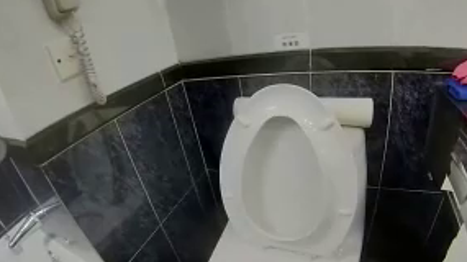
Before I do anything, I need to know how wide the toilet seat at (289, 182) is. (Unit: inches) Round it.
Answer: approx. 14 in
